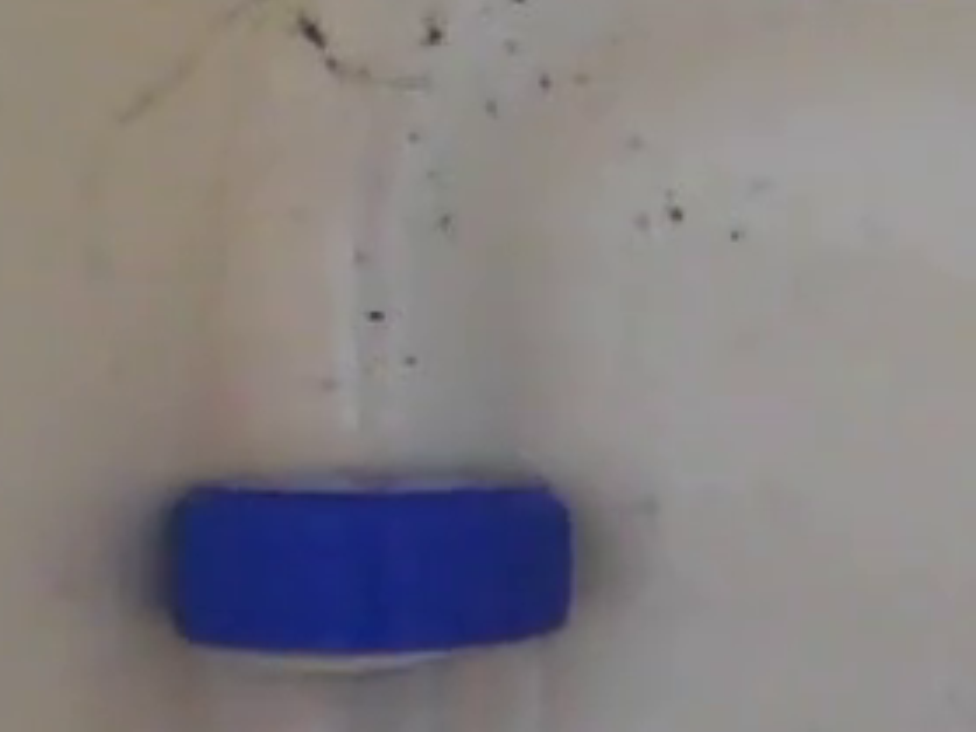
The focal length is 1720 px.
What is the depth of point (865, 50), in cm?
14.7
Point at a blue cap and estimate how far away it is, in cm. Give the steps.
Location: (330, 572)
Endpoints: (169, 570), (571, 570)
Size in the image = 571 - 169 = 402 px
Actual size ≈ 3.4 cm
Distance from the camera = focal length · actual size / size in the image = 1720 · 3.4 / 402 = 14.5 cm
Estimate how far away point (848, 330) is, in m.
0.149
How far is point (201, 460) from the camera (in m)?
0.154
